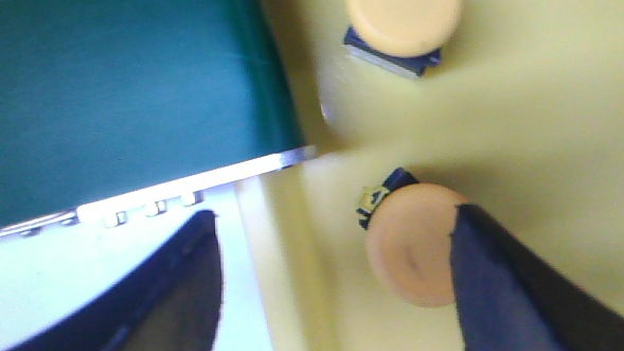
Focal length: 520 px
| axial distance tip to the yellow tray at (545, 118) | 12.7 cm. |
| the yellow tray sideways distance from gripper | 9.2 cm to the right. |
